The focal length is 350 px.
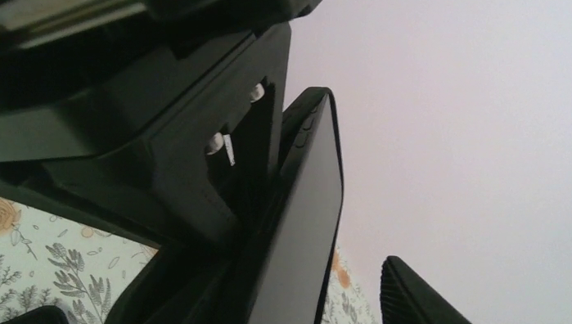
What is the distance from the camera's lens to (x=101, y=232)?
321mm

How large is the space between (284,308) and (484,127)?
0.403 m

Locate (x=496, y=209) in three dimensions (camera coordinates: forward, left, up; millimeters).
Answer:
(427, -264, -60)

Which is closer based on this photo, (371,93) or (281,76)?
(281,76)

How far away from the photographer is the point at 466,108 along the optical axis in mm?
419

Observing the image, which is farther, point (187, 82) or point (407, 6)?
point (407, 6)

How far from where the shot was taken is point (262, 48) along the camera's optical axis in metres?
0.084

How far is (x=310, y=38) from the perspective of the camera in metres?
0.514

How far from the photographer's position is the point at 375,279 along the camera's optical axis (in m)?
0.077

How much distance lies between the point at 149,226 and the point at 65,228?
276 mm

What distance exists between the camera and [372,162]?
19.87 inches

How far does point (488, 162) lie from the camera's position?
419 millimetres

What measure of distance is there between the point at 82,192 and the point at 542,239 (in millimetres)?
492

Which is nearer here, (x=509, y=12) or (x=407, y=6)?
(x=509, y=12)

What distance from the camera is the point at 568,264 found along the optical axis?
1.300 feet

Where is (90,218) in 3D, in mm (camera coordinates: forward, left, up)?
(85, 46, -13)

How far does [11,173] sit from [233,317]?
0.174 ft

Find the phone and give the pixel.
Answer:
(303, 234)
